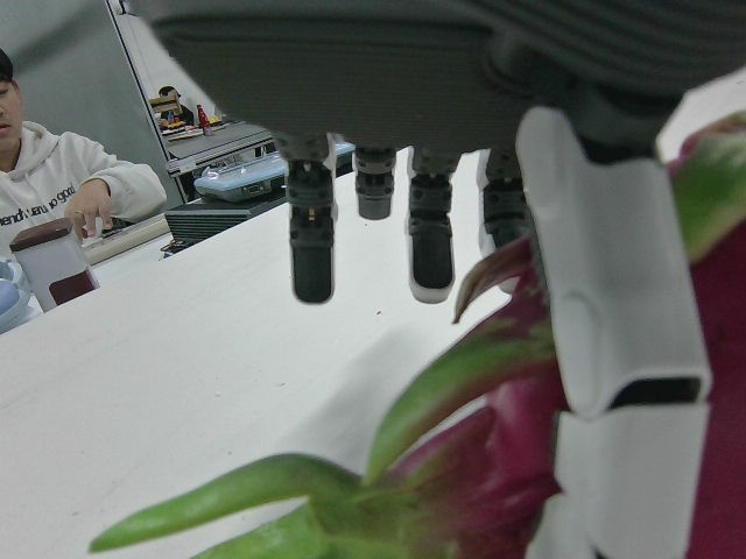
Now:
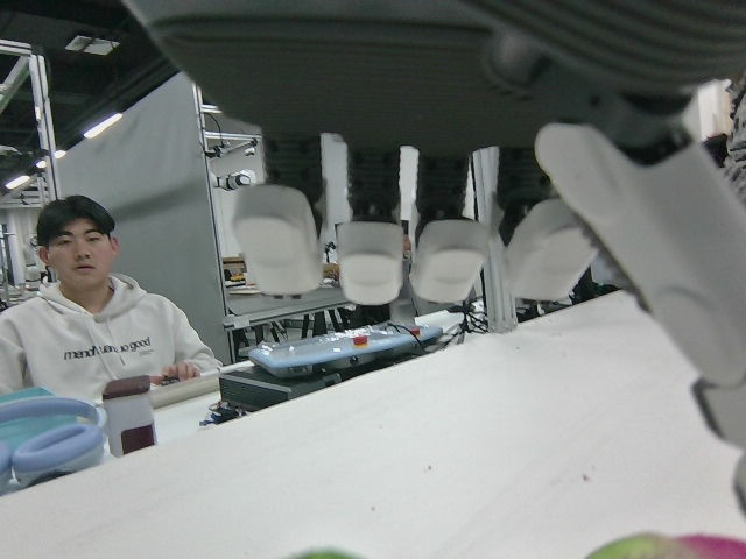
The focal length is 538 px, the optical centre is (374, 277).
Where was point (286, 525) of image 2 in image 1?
[265, 354]
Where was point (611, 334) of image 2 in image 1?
hidden
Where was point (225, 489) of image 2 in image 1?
[180, 325]
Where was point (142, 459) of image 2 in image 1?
[76, 309]
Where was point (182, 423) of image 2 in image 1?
[133, 270]
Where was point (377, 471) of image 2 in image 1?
[372, 272]
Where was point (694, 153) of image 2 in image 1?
moved
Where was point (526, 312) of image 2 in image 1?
hidden
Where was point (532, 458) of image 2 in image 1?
hidden
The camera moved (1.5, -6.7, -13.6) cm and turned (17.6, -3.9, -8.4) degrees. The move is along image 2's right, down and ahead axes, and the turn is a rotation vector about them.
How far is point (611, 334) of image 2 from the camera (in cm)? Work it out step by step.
Same point in image 1: hidden, so can't triangulate
Depth by eye: about 99.3 cm
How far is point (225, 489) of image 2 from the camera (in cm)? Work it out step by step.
Same point in image 1: (180, 325)
Lens distortion: small
Corrected for the turn = (180, 325) rotated by (-17.6, 3.9, 8.4) degrees = (191, 469)
Disparity in x = 191 - 225 = -34 px
Pixels from centre = 191 - 374 = -183 px
Depth = (focal length * move right - pixels from centre * move ahead) / disparity = (538 * 1.5 - (-183) * (-13.6)) / (-34) = (807 - 2488.8) / (-34) = -1681.8 / (-34) = 49.5 cm
